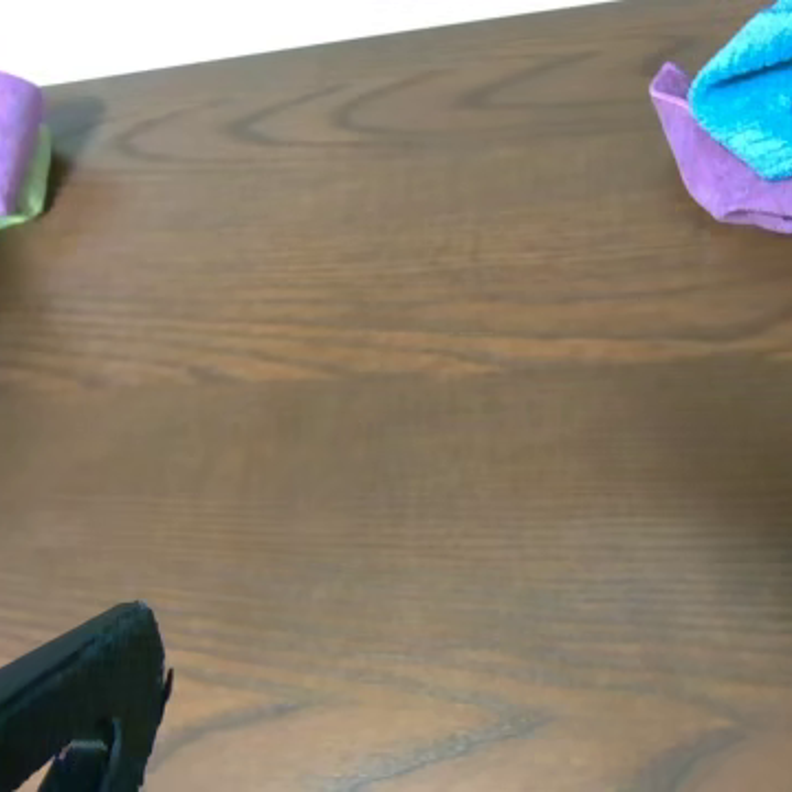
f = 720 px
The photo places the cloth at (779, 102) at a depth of 14.8 inches.
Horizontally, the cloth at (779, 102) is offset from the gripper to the right.
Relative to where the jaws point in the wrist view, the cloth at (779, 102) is 2.2 inches up.
